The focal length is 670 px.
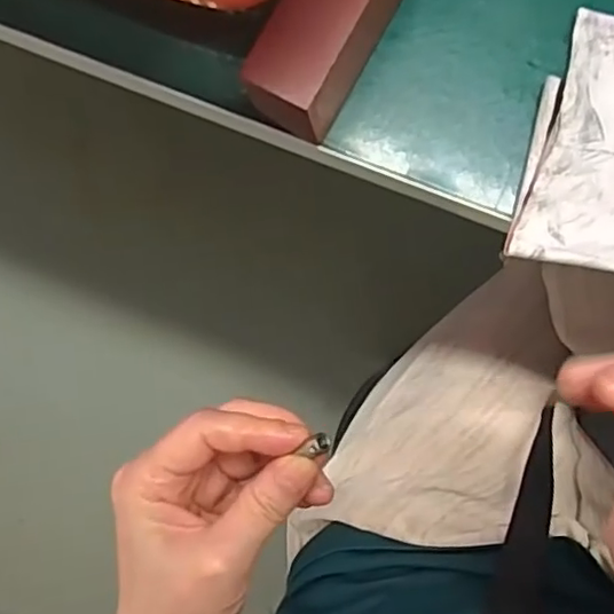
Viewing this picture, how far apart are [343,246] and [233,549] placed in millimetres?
963

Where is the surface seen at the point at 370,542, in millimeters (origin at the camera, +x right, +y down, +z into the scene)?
(38, 136, 391)

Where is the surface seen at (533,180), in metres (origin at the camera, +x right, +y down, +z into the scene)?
(0.079, -0.044, 0.229)

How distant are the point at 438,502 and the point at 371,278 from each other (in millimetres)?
794

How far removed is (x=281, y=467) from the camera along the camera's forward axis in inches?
9.82

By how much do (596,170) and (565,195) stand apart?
0.044 ft

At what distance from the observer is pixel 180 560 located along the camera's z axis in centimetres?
24.1

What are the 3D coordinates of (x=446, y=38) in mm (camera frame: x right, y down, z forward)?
(51, -98, 240)

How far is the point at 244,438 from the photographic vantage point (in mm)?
250

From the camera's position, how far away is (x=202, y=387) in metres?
1.20

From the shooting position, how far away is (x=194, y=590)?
0.24 m

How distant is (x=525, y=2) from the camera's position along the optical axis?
0.788ft

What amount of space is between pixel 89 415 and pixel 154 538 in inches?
39.53

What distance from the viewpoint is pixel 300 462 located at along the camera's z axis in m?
0.25

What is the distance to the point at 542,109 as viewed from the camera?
0.23 metres

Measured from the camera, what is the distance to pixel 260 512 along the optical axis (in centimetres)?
24.8
